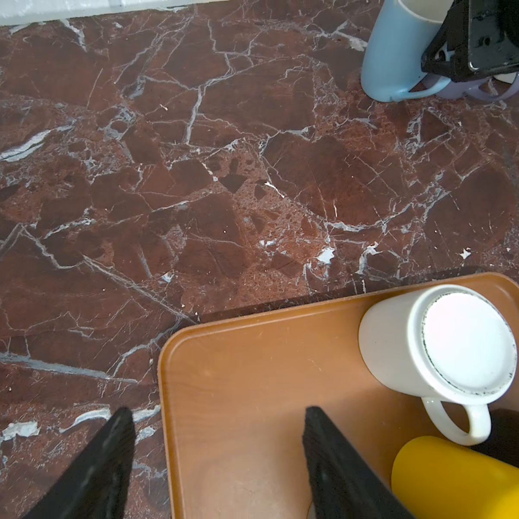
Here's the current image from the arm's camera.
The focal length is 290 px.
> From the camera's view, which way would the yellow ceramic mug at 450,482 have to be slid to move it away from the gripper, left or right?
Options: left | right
right
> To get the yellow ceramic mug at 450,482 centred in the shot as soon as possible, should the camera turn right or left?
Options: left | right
right
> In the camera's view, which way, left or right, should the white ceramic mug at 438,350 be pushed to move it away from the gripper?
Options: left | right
right
